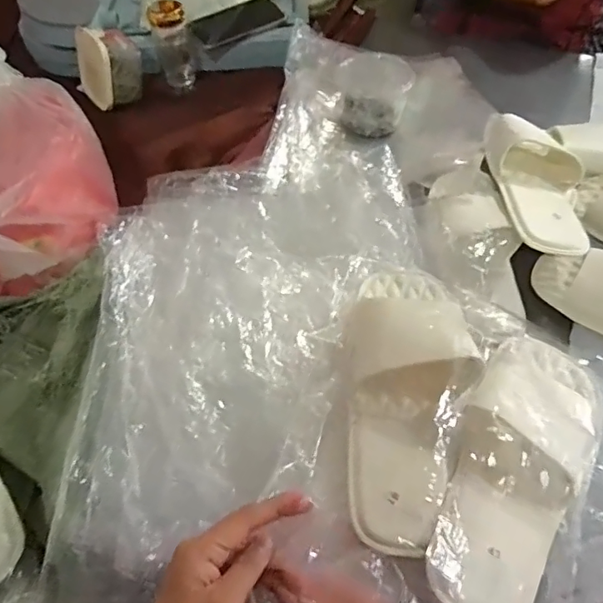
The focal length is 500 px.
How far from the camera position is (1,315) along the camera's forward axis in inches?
22.32

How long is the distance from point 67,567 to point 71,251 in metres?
0.332

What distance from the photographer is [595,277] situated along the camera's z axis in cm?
52.7

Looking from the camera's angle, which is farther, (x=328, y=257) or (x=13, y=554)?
(x=328, y=257)

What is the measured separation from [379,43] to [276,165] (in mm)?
558

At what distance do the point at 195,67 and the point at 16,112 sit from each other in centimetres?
38.1

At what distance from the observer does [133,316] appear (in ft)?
1.604

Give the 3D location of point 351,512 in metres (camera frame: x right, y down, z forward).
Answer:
(0.041, 0.171, 0.412)

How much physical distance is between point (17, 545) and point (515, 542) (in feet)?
1.372

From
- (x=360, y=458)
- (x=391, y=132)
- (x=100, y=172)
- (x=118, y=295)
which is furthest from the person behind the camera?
(x=391, y=132)

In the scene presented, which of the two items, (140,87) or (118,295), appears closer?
(118,295)

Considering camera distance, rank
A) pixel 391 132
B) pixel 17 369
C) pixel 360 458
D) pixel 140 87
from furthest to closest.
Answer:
pixel 140 87 > pixel 391 132 > pixel 17 369 > pixel 360 458

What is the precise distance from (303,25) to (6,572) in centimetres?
81.6

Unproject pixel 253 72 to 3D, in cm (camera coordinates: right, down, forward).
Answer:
(-8.4, -40.7, 88.9)

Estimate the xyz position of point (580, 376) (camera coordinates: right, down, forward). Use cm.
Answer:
(27.1, 7.3, 48.5)

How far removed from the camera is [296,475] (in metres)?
0.389

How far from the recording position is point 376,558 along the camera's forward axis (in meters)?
0.398

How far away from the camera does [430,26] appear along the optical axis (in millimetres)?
1023

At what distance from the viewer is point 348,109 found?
0.747 meters

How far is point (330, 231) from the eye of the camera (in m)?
0.575

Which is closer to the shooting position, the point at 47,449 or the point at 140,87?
the point at 47,449

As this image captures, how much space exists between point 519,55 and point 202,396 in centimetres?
98.3

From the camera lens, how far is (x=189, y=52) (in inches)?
33.10
